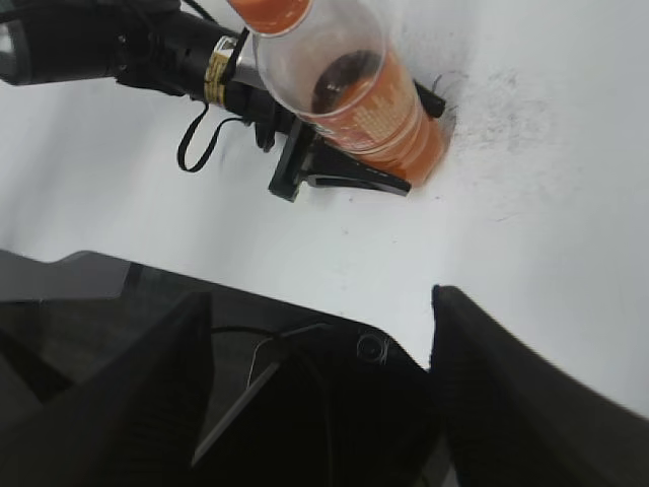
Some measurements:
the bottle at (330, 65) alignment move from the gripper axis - right 0.6 cm / up 4.8 cm
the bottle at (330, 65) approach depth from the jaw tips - 11.3 cm
